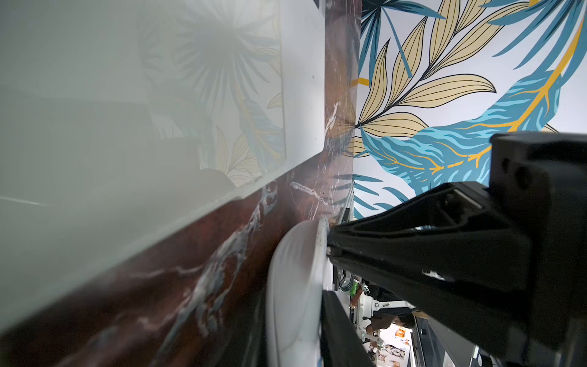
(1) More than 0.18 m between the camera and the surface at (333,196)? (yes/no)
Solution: yes
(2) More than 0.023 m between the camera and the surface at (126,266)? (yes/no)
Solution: yes
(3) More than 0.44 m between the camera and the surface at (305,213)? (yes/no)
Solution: no
